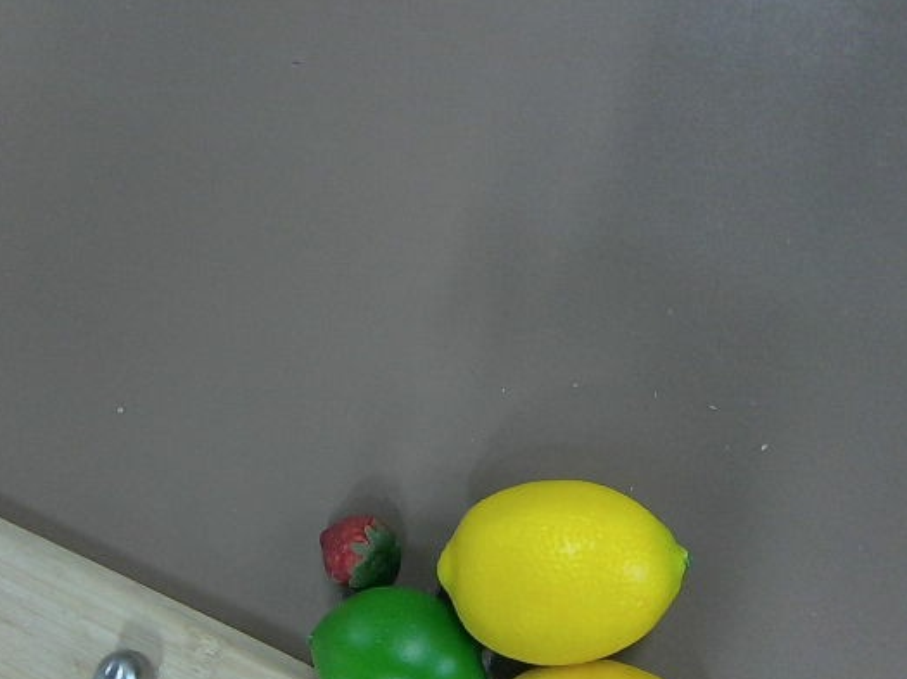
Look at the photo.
Edge to edge, how wide is the strawberry? Roughly is fine.
Answer: 3 cm
i need the depth for the strawberry
Roughly is fine.
Answer: 33 cm
